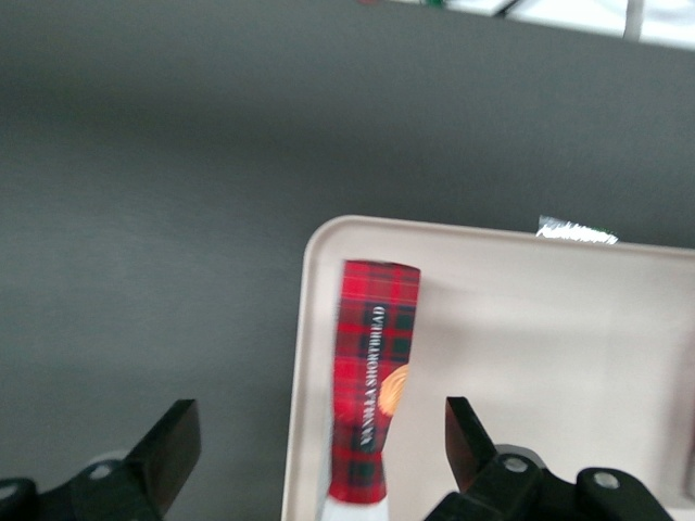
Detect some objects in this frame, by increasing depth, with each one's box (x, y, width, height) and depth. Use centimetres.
1. red plaid shortbread package: [319, 260, 101, 261]; 21.1 cm
2. white plastic tray: [282, 216, 413, 305]; 33.1 cm

